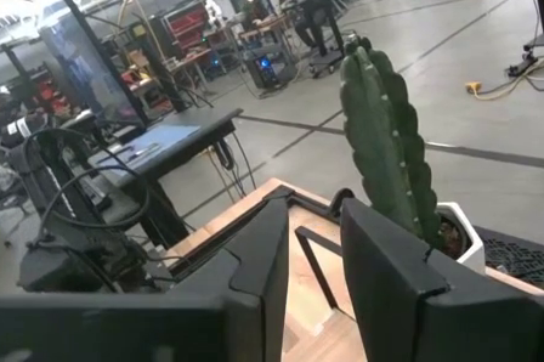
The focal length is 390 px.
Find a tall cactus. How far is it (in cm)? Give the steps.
Location: (381, 120)
Edge pixels: (354, 156), (421, 138)
Size in the image = sqrt((421 - 354)^2 + (156 - 138)^2) = 69 px
Actual size ≈ 6.6 cm
Depth = focal length * actual size / size in the image = 390 * 6.6 / 69 = 37.3 cm
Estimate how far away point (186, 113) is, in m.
1.551
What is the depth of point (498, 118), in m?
2.586
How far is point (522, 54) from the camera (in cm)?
325.7
